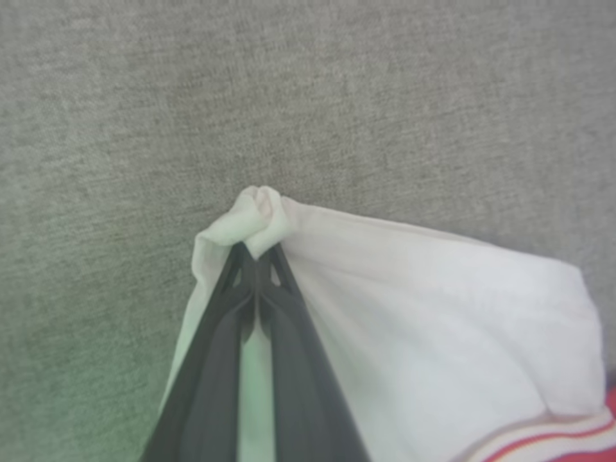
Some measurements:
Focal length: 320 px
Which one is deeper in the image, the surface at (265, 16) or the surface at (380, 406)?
Of the surface at (380, 406) and the surface at (265, 16), the more remote from the camera is the surface at (380, 406).
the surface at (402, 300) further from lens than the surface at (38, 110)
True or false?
true
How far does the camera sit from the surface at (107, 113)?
The surface at (107, 113) is at a depth of 7.5 centimetres.
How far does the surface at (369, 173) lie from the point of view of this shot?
The surface at (369, 173) sits 9.2 centimetres from the camera.
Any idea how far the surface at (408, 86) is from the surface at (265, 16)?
The real-world distance between the surface at (408, 86) and the surface at (265, 16) is approximately 4.4 centimetres.
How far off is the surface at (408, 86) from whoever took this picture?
The surface at (408, 86) appears at a camera distance of 9.1 centimetres.
